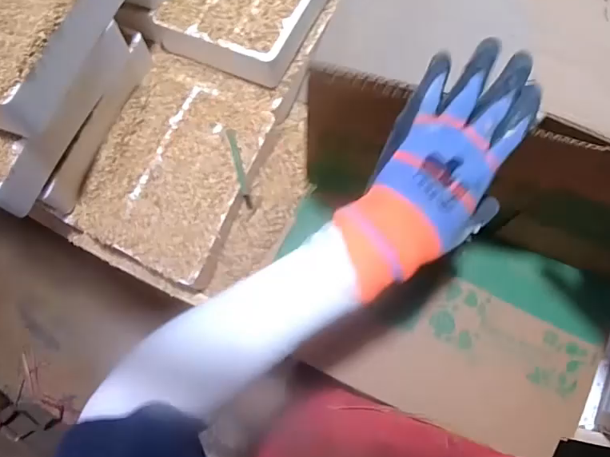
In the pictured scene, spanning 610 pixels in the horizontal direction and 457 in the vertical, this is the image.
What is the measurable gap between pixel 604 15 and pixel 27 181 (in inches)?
29.53

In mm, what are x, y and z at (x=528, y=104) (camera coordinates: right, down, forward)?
(161, -90, 322)

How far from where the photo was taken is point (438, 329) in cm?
56.7

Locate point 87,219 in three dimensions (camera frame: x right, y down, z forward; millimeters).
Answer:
(-280, -7, 584)

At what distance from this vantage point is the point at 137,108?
0.610m

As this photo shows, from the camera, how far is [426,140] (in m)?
0.326

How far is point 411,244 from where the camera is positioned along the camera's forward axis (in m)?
0.329

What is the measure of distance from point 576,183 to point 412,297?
242 millimetres

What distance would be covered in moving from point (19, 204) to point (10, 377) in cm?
119.4

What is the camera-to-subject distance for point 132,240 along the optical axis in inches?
22.85

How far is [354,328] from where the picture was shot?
1.862ft

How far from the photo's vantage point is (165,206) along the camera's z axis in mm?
587

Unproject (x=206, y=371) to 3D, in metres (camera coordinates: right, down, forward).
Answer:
(-0.066, 0.091, 0.303)

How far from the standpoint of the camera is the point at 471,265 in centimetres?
58.4

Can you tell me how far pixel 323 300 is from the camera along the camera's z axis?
324 mm
